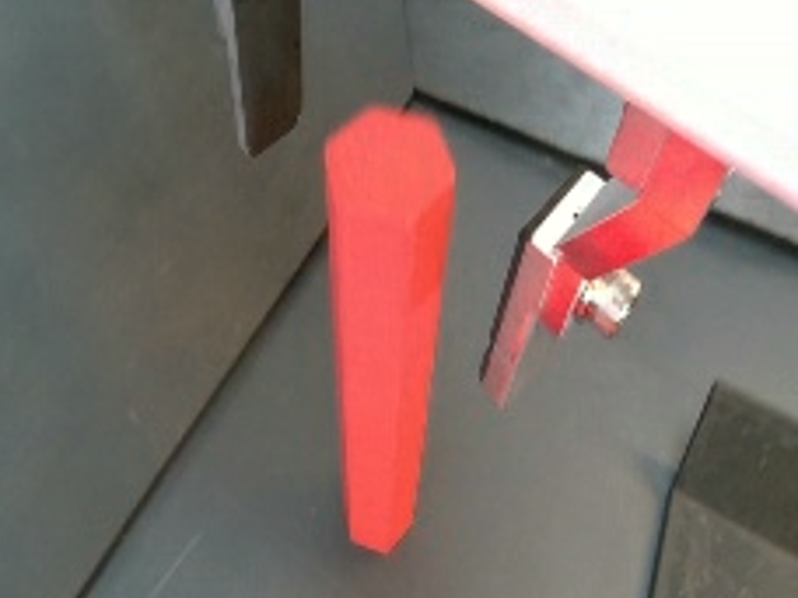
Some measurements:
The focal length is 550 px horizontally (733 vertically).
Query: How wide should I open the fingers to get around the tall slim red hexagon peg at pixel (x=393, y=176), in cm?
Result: 2.8 cm
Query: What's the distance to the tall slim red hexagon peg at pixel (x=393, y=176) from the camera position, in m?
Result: 0.129 m
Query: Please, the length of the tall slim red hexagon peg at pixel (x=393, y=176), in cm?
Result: 14.7 cm
